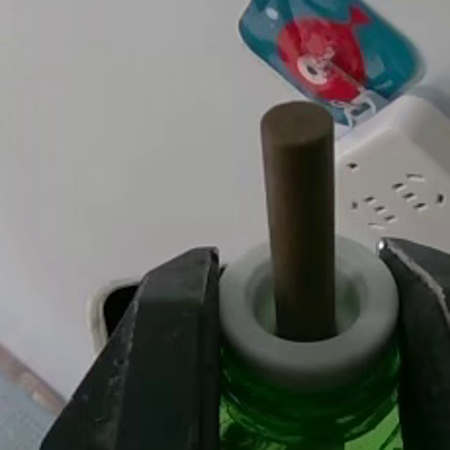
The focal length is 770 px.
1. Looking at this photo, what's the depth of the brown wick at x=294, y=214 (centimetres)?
7.9 cm
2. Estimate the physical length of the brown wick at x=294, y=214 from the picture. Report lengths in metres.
0.026 m
